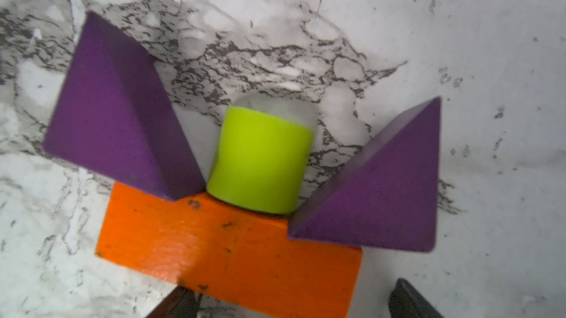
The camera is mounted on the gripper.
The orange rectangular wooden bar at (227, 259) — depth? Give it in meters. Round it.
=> The camera is 0.09 m from the orange rectangular wooden bar at (227, 259).
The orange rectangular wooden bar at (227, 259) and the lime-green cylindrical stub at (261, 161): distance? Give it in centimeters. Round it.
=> Approximately 3 cm.
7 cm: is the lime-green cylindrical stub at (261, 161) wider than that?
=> no
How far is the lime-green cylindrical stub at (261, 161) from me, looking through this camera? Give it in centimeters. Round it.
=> 8 cm, roughly.
